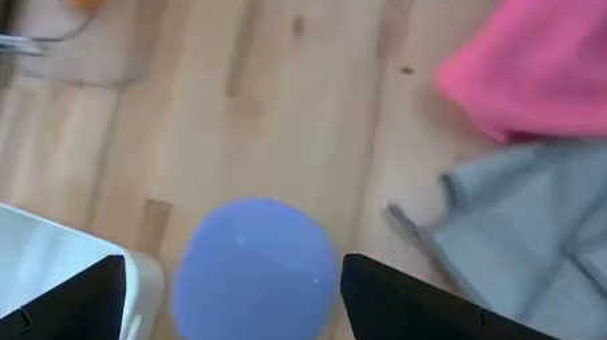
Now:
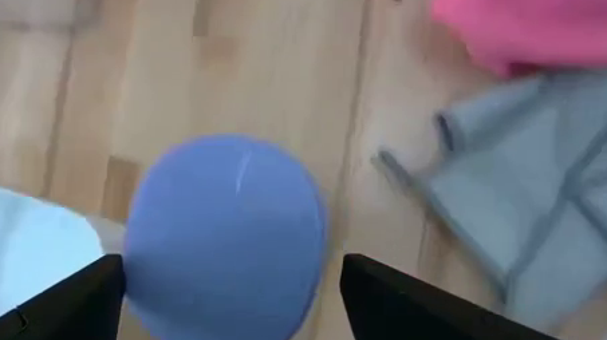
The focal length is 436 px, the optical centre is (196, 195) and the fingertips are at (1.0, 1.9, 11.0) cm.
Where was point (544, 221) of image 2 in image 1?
[543, 276]
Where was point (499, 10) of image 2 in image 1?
[496, 85]
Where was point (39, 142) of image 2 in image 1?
[85, 181]
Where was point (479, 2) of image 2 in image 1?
[479, 78]
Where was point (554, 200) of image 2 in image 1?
[552, 257]
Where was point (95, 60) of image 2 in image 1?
[138, 111]
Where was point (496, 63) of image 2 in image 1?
[495, 131]
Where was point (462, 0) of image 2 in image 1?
[462, 77]
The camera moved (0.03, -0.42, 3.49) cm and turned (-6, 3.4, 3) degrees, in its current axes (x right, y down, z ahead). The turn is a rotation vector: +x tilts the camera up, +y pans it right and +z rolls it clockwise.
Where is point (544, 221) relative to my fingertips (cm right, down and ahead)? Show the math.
Same point in image 1: (543, 276)
Lens distortion: small
With the camera's turn undone = (543, 276) rotated by (6, -3.4, -3) degrees = (501, 211)
Parallax in x = 501 - 544 = -43 px
Pixels from centre = 501 - 196 = 305 px
Depth = (focal length × move right - pixels from centre × move ahead) / parallax = (436 × 0.03 - 305 × 3.49) / (-43) = (13.08 - 1064.45) / (-43) = -1051.37 / (-43) = 24.5 cm
Right of the camera ≈ 19.9 cm
Down from the camera ≈ 1.5 cm
From the fingertips = (right, down, depth) - fingertips = (19.9, 1.5, 24.5) - (1.0, 1.9, 11.0) = (18.9, -0.4, 13.5) cm
Is that point where the fingertips would close? no
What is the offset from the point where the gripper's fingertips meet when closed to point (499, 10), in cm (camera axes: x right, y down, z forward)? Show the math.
Same point in image 1: (496, 85)
Lens distortion: small
With the camera's turn undone = (496, 85) rotated by (6, -3.4, -3) degrees = (461, 25)
Parallax in x = 461 - 499 = -38 px
Pixels from centre = 461 - 196 = 265 px
Depth = (focal length × move right - pixels from centre × move ahead) / parallax = (436 × 0.03 - 265 × 3.49) / (-38) = (13.08 - 924.85) / (-38) = -911.77 / (-38) = 24.0 cm
Right of the camera ≈ 16.9 cm
Down from the camera ≈ -10.4 cm
From the fingertips = (right, down, depth) - fingertips = (16.9, -10.4, 24.0) - (1.0, 1.9, 11.0) = (15.9, -12.3, 13.0) cm
Is that point where the fingertips would close? no
